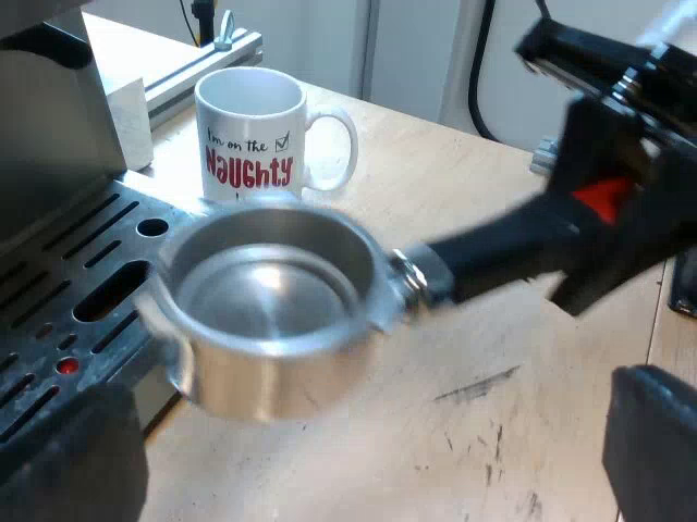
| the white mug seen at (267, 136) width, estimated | 118 mm |
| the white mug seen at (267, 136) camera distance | 472 mm |
